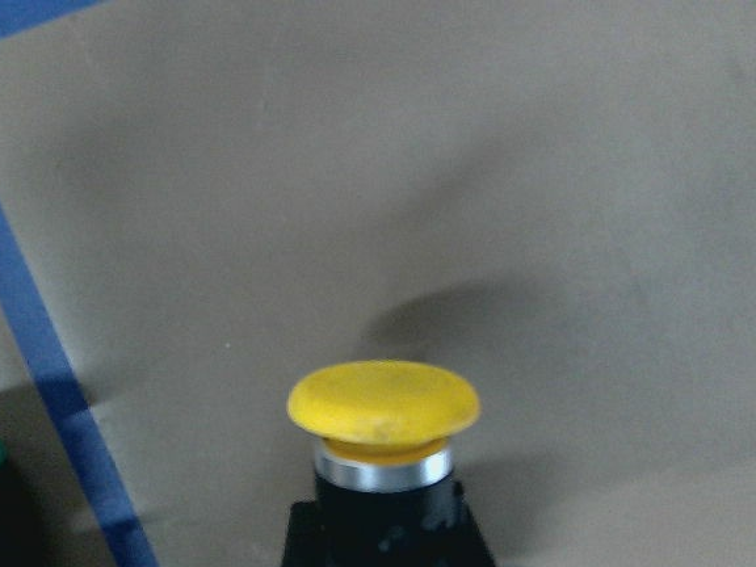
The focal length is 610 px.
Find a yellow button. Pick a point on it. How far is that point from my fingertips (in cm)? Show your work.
Where the fingertips would meet: pixel (386, 535), depth: about 16.0 cm
Yellow button: pixel (390, 407), depth: about 12.5 cm
Ahead = object depth - fingertip depth = 12.5 - 16.0 = -3.5 cm
Right of the fingertips: about -0.2 cm
Down from the fingertips: about -3.9 cm
Distance = sqrt(ahead^2 + right^2 + down^2) = sqrt((-3.5)^2 + (-0.2)^2 + (-3.9)^2) = 5.2 cm
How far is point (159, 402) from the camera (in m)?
0.16
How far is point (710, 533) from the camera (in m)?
0.17
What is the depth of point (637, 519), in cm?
16.9
